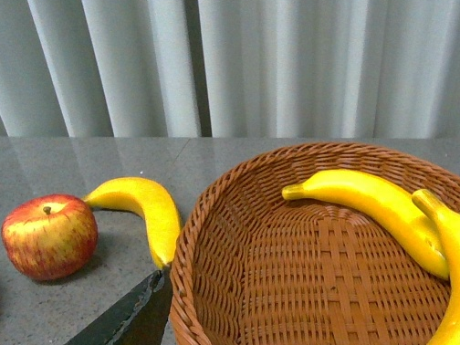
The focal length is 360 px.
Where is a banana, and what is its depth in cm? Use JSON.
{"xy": [141, 195], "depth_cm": 39.1}
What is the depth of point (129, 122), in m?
0.632
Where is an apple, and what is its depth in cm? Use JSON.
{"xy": [49, 234], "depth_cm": 30.2}
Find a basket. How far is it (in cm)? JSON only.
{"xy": [302, 308], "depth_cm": 27.9}
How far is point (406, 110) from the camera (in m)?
0.631
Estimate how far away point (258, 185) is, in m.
0.388
